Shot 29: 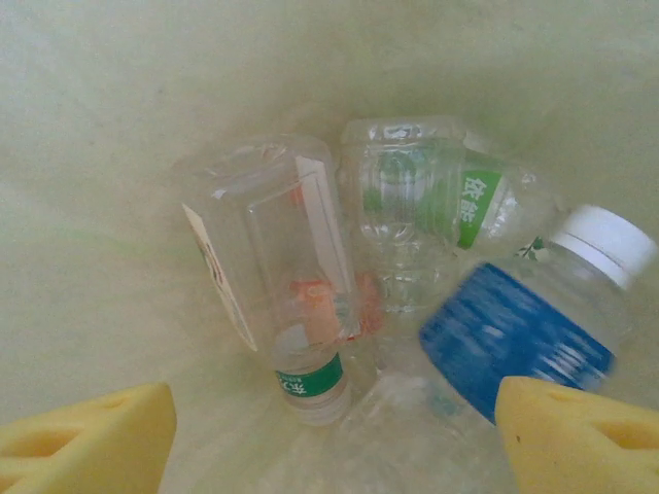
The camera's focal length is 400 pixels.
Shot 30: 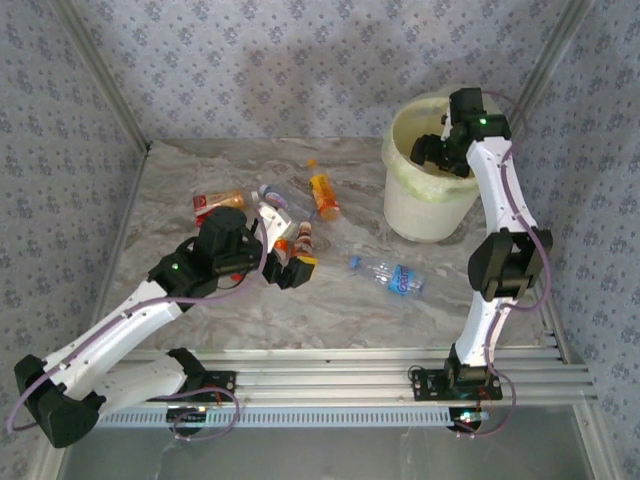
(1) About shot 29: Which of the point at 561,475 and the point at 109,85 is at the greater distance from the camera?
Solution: the point at 109,85
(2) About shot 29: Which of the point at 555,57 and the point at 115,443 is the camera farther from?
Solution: the point at 555,57
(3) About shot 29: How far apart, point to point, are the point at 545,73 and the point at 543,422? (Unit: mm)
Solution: approximately 190 mm
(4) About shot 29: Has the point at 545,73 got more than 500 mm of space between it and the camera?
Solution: no
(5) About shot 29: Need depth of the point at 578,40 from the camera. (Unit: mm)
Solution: approximately 185 mm
